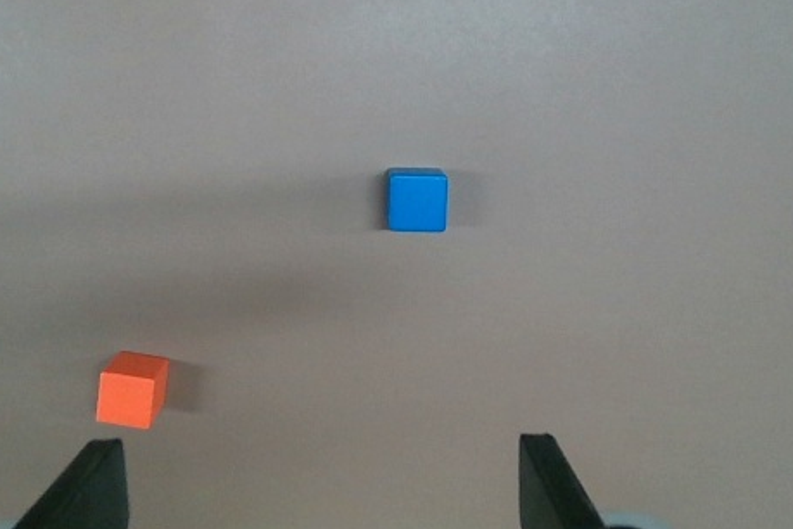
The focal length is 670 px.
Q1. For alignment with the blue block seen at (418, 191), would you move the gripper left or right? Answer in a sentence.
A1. For the blue block seen at (418, 191), it's right.

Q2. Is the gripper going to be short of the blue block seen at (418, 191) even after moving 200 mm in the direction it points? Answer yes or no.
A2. Yes

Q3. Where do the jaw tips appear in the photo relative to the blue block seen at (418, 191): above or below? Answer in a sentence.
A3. In the photo, the jaw tips are below the blue block seen at (418, 191).

